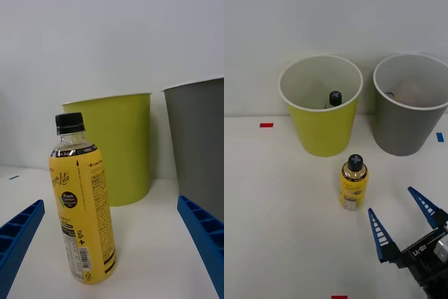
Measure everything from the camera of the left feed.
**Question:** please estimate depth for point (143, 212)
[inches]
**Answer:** Roughly 14.3 inches

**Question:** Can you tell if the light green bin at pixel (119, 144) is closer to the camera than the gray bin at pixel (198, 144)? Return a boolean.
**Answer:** False

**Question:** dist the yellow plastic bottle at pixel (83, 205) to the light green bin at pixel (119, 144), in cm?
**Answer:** Roughly 18.3 centimetres

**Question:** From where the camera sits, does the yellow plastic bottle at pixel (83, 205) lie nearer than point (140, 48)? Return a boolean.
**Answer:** True

